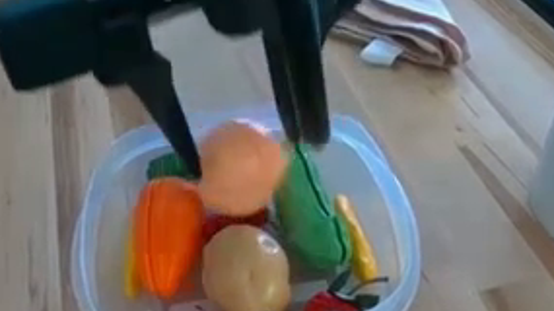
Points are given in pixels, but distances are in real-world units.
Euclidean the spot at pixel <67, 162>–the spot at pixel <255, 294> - 8.1 inches
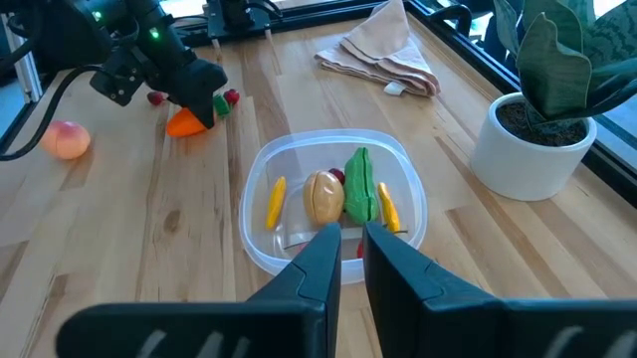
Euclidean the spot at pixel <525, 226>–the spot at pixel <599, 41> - 7.1 inches
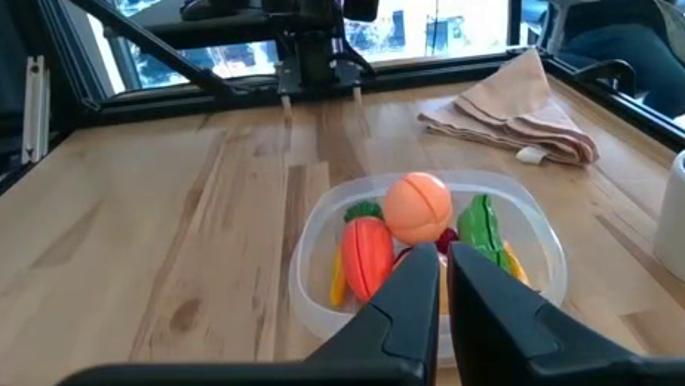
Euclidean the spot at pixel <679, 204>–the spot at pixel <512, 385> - 13.2 inches
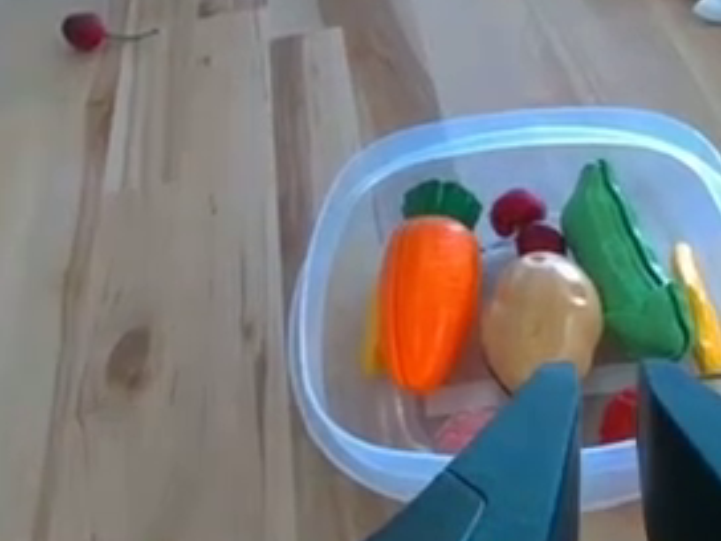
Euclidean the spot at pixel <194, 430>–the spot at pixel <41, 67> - 12.4 inches
